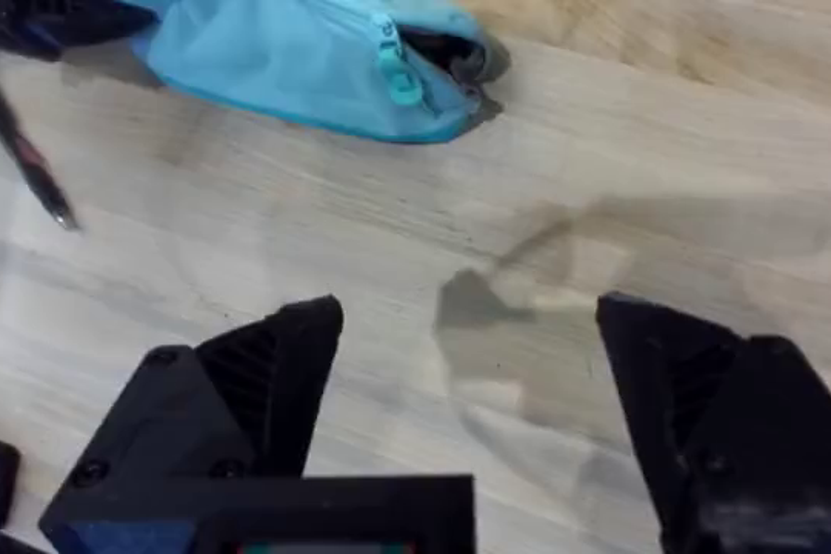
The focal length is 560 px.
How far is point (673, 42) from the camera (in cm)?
32.5
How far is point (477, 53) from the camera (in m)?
0.305
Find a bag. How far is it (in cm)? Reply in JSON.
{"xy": [363, 68], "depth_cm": 29.3}
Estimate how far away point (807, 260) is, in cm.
32.1
